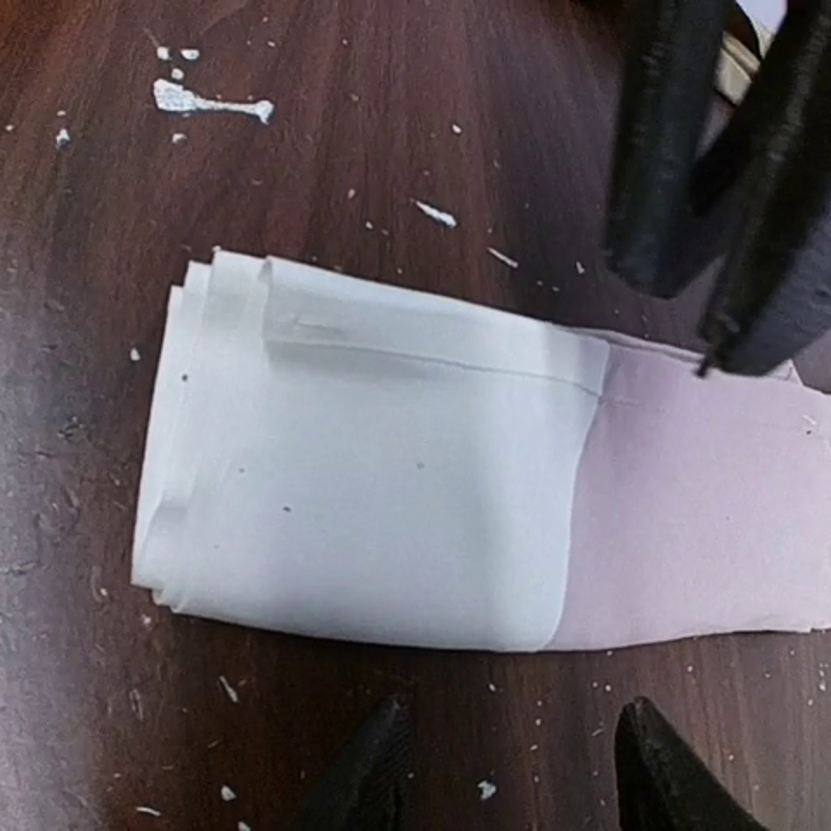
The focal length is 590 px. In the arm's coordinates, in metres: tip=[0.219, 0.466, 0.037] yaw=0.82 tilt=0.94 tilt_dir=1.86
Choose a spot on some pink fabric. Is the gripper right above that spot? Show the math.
Pink fabric: at (726, 511)
Where the gripper would land: (445, 711)
Gap right in the picture ≈ 0.089 m
Gap up in the picture ≈ 0.049 m
Picture right, in the arm's axes = (cos(yaw), sin(yaw)) = (cos(0.82), sin(0.82)) = (0.682, 0.731)
Picture up, in the arm's axes = (-sin(yaw), cos(yaw)) = (-0.731, 0.682)
Move = gap right × picture right + gap up × picture up = 0.089 × (0.682, 0.731) + 0.049 × (-0.731, 0.682) = (0.025, 0.098) m
Goal = tip + move = (0.219, 0.466) + (0.025, 0.098) = (0.244, 0.564) m
Distance to move = √(0.025² + 0.098²) = 0.101 m
Lined up (within 0.02 m)? 0.101 ≥ 0.02, so no
